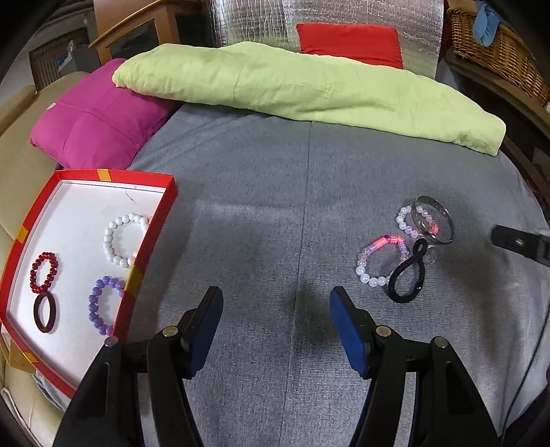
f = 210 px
Operator: What's the straight distance from the surface at <176, 207> over to the red tray seen at <151, 236>?
Robot: 55 millimeters
Operator: Depth comparison between the grey bed seen at <275, 193> and the red tray seen at <151, 236>: which is farther?
Robot: the grey bed
Operator: Using depth, how far is the surface at <251, 220> from the surface at <443, 326>?
Robot: 210 millimeters
Operator: How far is the surface at <147, 172> located from the grey bed seen at <275, 193>?
Robot: 159 millimeters
Operator: If you stretched a string from the surface at <218, 404> straight to the surface at <253, 95>, how long would it be?
Robot: 397 millimeters
Operator: Which is nearer in depth, the surface at <176, 207> or the surface at <443, 326>?
Robot: the surface at <443, 326>
